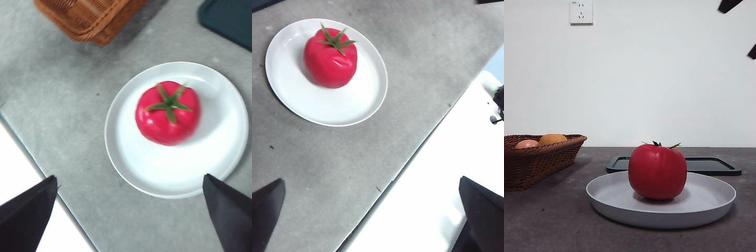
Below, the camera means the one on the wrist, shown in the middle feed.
<question>Which of the surface at (284, 43) and the surface at (496, 158) is at the greater distance from the camera?</question>
<answer>surface at (496, 158)</answer>
<question>I want the depth gap: how far behind the surface at (323, 135) is the surface at (501, 143) in mm? Roughly is fine.</question>
<answer>130</answer>
<question>Distance of the plate near (306, 100) from the lens in mm? Roughly is fine.</question>
<answer>348</answer>
<question>Is it more than 900 millimetres from the camera to the surface at (477, 139)?</question>
<answer>no</answer>
<question>The surface at (496, 158) and the plate near (306, 100): distance in mm? Roughly is fine.</question>
<answer>358</answer>
<question>What's the distance from my viewpoint to the surface at (353, 200) in mm? Roughly is fine.</question>
<answer>330</answer>
<question>Range to the surface at (453, 30) in mm? Roughly is fine.</question>
<answer>545</answer>
<question>For the log: distance between the surface at (477, 139) and the surface at (453, 30) in mm? Roughly is fine.</question>
<answer>259</answer>
